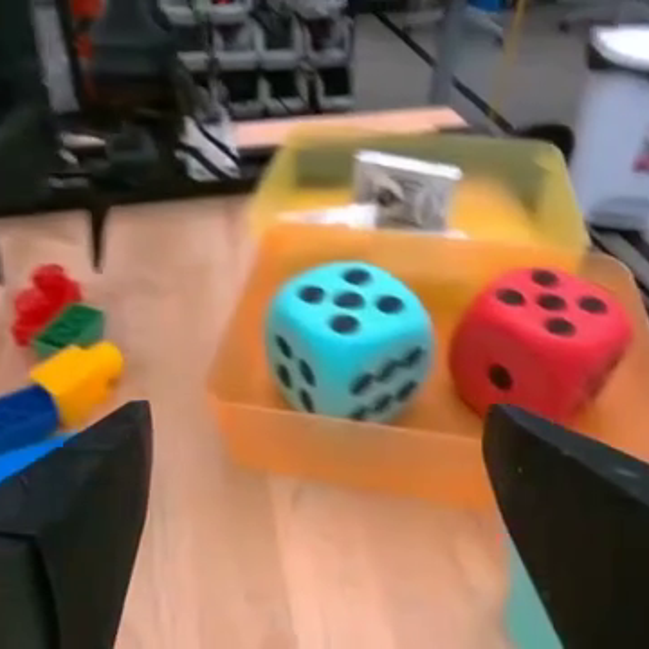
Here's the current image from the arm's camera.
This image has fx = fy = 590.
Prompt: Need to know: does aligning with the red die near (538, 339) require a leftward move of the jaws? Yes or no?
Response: no

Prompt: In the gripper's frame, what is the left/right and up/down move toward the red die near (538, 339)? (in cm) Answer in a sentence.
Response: To center the red die near (538, 339) on the tool axis, the gripper moves 13.7 centimeters to the right and 6.2 centimeters down.

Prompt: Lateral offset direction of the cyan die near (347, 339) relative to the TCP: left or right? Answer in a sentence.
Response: With respect to the fingers, the cyan die near (347, 339) is located on the right.

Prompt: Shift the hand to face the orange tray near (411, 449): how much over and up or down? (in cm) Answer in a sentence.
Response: Lining up the fingers on the orange tray means moving them 6.3 centimeters to the right and 10.8 centimeters down.

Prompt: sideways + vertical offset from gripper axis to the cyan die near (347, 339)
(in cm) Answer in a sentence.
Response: In the tool frame, pointing the fingers straight at the cyan die near (347, 339) calls for a shift of 3.2 centimeters to the right and 6.2 centimeters down.

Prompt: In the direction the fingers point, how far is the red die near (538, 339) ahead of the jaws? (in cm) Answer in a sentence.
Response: In the pointing direction, the distance still to close between the jaws and the red die near (538, 339) is 20.3 centimeters.

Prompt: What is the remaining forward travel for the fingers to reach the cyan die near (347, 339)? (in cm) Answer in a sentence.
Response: Along the tool axis, the cyan die near (347, 339) sits beyond the tool tip by 20.1 centimeters.

